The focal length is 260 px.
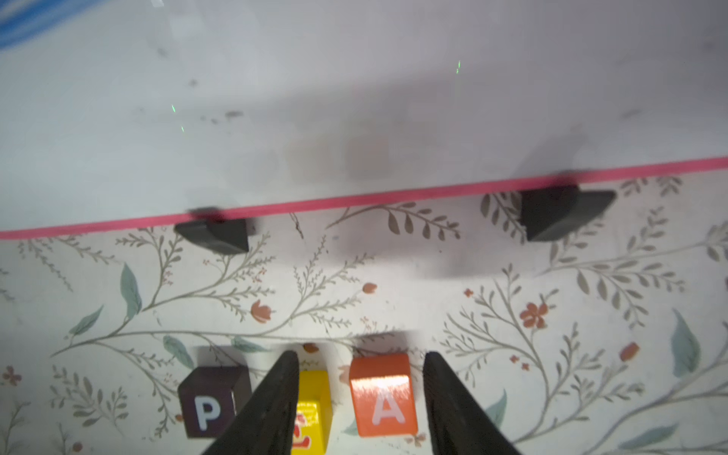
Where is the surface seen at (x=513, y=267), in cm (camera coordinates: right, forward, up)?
(7.2, 12.0, -1.9)

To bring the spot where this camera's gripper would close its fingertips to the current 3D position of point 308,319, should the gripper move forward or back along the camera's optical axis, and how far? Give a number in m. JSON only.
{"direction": "forward", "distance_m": 0.037}

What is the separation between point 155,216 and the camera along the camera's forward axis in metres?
0.103

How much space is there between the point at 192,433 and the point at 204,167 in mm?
133

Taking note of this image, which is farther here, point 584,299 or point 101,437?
point 101,437

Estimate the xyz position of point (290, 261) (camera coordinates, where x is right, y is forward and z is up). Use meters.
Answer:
(-0.035, 0.128, -0.017)

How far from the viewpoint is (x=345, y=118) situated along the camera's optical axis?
0.219 feet

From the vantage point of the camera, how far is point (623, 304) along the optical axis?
0.119 metres

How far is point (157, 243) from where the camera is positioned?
13.3 centimetres

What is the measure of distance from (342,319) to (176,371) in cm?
10.1

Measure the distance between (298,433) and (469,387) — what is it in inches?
3.44

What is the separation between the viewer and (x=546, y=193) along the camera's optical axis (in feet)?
0.315

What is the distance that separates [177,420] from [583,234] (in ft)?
0.771

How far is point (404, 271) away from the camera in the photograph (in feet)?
0.409

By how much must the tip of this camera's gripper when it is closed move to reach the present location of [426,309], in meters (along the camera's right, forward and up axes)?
(0.032, 0.032, 0.011)

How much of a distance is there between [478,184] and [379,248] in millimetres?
52

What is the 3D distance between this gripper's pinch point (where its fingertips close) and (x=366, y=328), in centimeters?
3.6

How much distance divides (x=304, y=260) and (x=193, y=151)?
0.068m

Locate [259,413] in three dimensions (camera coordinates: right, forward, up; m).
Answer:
(-0.026, 0.066, -0.046)

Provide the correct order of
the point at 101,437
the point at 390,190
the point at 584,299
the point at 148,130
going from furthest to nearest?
1. the point at 101,437
2. the point at 584,299
3. the point at 390,190
4. the point at 148,130

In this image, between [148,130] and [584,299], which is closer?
[148,130]

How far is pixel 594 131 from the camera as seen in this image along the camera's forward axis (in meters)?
0.074

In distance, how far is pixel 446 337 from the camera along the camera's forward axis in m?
0.128

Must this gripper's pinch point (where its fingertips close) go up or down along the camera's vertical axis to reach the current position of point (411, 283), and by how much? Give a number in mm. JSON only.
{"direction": "up", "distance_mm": 24}

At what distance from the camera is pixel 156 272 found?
0.444 feet

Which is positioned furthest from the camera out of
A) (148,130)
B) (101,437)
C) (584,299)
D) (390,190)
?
(101,437)

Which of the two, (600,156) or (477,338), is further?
(477,338)
